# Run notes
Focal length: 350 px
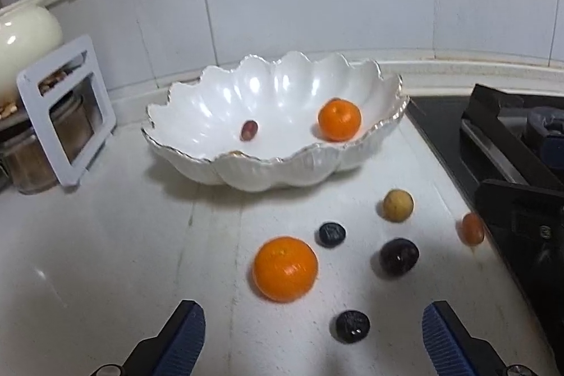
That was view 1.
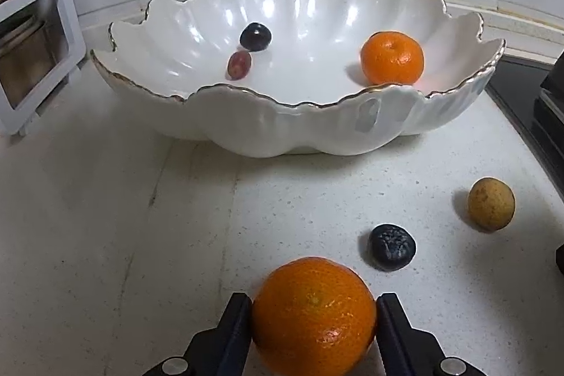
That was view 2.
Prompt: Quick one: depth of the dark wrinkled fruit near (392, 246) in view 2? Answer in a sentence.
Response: The distance from the camera to the dark wrinkled fruit near (392, 246) in view 2 is 14.8 cm.

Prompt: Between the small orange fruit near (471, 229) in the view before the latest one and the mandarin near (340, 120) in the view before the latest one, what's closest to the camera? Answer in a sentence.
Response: Depth-wise, of the small orange fruit near (471, 229) in the view before the latest one and the mandarin near (340, 120) in the view before the latest one, the nearer is the small orange fruit.

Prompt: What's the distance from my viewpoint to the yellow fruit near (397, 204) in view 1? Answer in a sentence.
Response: The camera depth at the yellow fruit near (397, 204) in view 1 is 27.9 cm.

